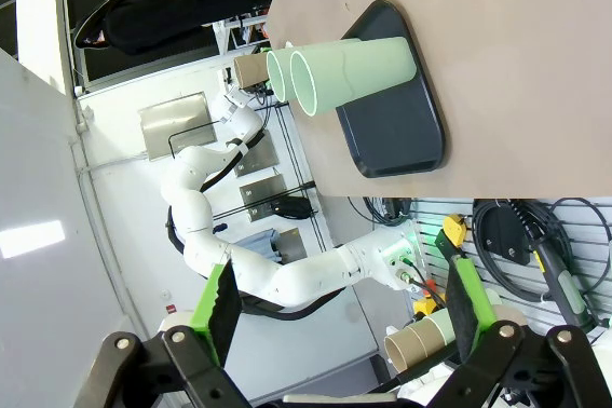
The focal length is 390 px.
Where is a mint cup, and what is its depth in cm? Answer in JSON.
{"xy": [334, 75], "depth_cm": 47.2}
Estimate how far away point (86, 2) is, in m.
3.605
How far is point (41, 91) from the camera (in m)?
2.801
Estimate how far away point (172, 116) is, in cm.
397.0
